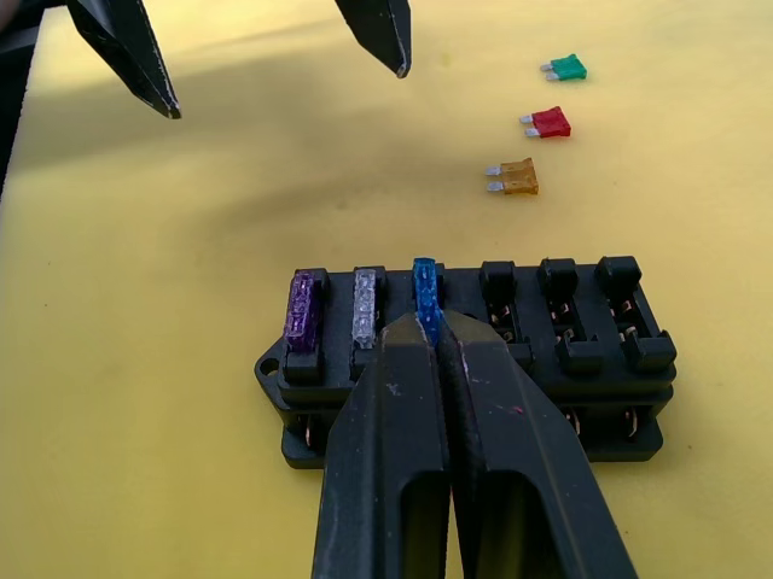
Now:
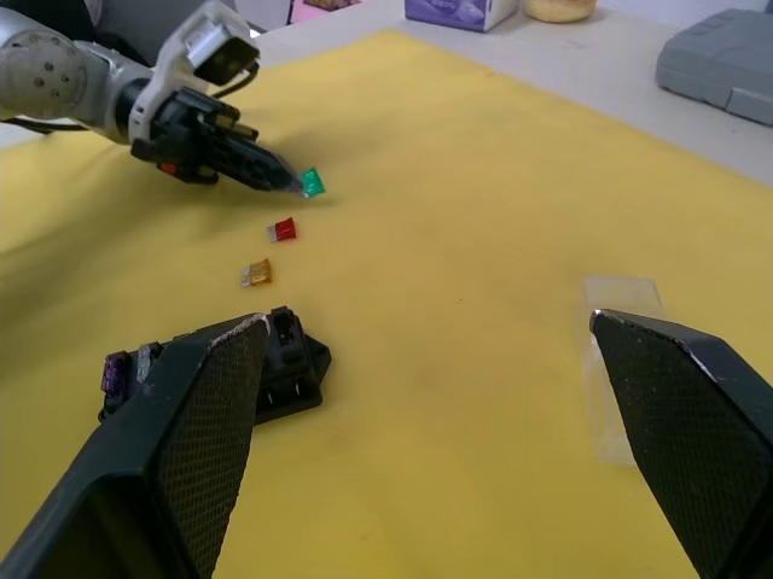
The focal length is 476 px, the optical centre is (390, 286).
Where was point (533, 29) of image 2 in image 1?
out of view
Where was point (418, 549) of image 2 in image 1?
out of view
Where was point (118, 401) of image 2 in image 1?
[312, 363]
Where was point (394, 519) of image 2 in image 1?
out of view
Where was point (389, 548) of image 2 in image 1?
out of view
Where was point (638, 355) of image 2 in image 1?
on the gripper
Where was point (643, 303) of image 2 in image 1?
out of view
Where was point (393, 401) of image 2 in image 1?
out of view
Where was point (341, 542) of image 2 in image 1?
out of view
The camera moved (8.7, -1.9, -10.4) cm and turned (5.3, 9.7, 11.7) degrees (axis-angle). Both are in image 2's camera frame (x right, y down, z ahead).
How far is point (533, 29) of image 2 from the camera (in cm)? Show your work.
Match in image 1: out of view, so can't triangulate
Depth by eye ~ 59.5 cm
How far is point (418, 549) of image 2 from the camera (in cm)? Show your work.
Match in image 1: out of view, so can't triangulate
Depth by eye ~ 18.4 cm
